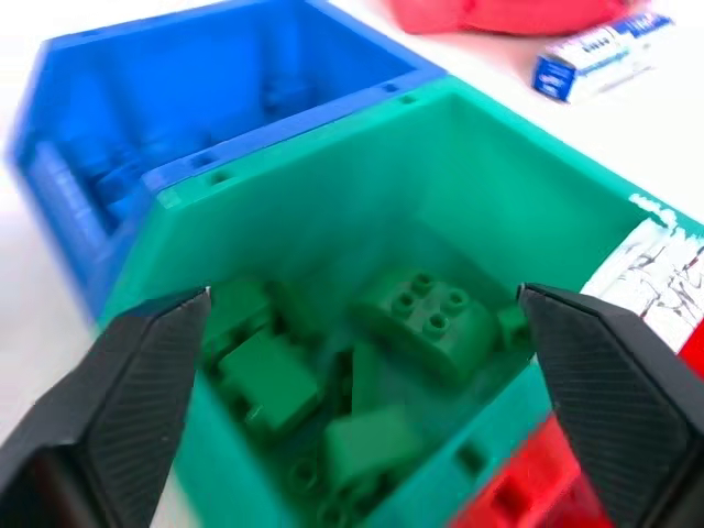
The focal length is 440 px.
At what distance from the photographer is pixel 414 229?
0.726 feet

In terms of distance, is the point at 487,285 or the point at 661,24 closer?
the point at 487,285

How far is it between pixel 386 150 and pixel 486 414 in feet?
0.37

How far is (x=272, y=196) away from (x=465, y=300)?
8.8cm

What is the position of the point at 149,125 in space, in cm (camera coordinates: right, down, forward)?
(-10.3, -7.2, 22.6)

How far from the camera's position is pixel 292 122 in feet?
0.52

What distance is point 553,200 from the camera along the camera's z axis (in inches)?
6.53

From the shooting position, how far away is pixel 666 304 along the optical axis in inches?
4.89

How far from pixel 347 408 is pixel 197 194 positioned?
92mm

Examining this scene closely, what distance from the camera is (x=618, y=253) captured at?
137 millimetres

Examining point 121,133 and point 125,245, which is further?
point 121,133

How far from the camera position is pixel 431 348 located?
170 millimetres

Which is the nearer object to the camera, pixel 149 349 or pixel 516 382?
pixel 149 349

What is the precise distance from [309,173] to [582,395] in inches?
4.46

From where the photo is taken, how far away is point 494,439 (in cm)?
10.1

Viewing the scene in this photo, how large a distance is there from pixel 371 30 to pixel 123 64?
0.397 ft

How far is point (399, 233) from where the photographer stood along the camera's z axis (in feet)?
0.72

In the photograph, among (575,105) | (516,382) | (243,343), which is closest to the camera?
(516,382)

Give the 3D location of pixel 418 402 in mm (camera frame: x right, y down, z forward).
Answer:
(28, 54, 168)

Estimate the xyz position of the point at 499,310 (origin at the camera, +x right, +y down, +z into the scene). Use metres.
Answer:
(0.067, 0.021, 0.189)

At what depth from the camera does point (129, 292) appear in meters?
0.14

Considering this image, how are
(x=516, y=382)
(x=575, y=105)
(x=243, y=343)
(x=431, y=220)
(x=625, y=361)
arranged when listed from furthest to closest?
(x=575, y=105), (x=431, y=220), (x=243, y=343), (x=516, y=382), (x=625, y=361)

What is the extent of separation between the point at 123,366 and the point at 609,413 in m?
0.07
